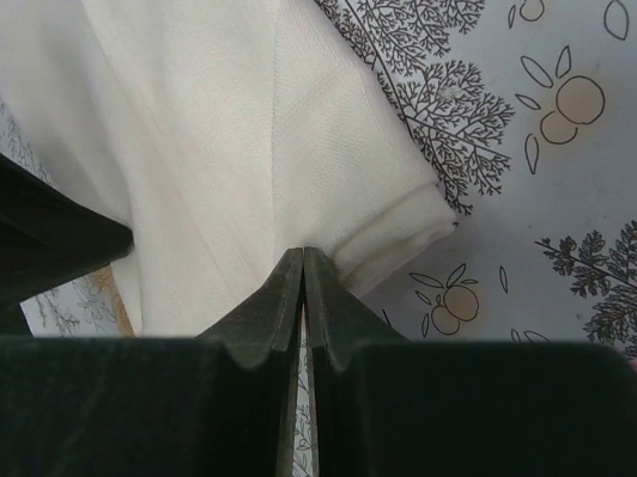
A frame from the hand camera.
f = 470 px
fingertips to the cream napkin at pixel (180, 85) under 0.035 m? No.
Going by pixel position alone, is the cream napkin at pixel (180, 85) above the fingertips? Yes.
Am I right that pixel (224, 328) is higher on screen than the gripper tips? No.
